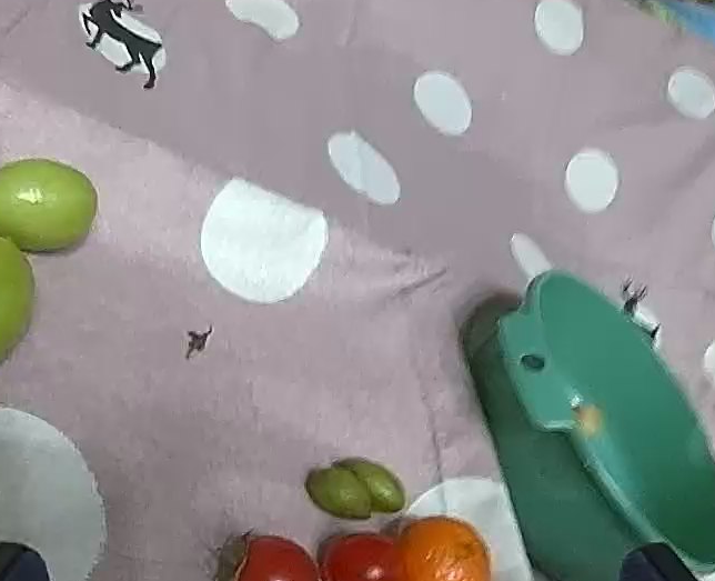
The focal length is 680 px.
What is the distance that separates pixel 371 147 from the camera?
1.736 ft

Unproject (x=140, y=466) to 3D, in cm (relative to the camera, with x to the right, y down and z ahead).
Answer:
(-7.9, 6.3, 23.2)

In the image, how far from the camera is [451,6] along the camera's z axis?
655 mm

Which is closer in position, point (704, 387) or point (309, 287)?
point (309, 287)

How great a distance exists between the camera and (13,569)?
0.288ft

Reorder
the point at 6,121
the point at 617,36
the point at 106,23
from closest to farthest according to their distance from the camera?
the point at 6,121 → the point at 106,23 → the point at 617,36

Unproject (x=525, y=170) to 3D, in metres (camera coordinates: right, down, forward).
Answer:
(0.178, -0.129, 0.701)

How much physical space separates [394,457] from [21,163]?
0.212 metres

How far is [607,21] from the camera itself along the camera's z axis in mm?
730

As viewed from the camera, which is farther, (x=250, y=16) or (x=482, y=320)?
(x=250, y=16)

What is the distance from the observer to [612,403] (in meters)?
0.468

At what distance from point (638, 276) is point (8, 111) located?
674 mm

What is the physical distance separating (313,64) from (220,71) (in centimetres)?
12.3

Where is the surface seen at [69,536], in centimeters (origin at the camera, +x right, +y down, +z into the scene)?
(-9.3, 7.7, 19.4)

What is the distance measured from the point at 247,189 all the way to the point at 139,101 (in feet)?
0.324

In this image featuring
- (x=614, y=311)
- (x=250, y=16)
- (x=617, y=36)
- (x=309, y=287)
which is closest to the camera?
(x=309, y=287)

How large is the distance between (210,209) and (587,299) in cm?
26.0

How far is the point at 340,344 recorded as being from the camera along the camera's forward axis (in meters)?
0.345

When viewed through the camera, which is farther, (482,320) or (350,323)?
(482,320)

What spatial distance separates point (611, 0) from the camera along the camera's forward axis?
73.2 centimetres

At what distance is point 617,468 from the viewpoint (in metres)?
0.458

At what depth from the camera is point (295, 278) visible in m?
0.353

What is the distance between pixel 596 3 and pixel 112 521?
75.9cm
